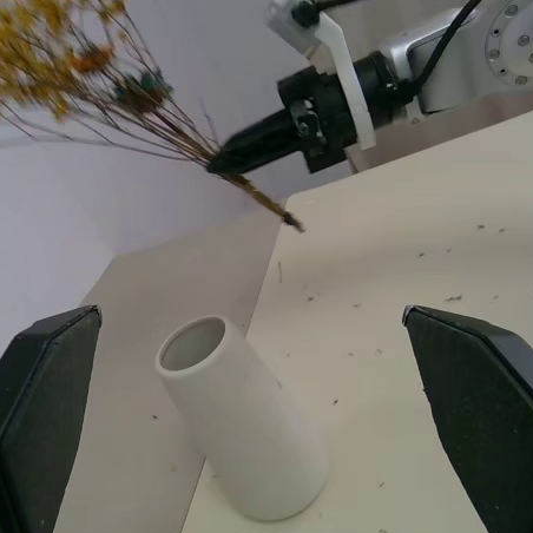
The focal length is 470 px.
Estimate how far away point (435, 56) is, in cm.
30.2
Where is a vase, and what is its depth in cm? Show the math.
Pixel: (268, 454)
Endpoints: (191, 322), (299, 511)
Apparent size = √((299 - 191)² + (511 - 322)²) = 218 px
Real size ≈ 15.1 cm
Distance from the camera = focal length × real size / apparent size = 470 × 15.1 / 218 = 32.6 cm
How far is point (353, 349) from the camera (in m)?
0.414
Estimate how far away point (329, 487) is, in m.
0.320
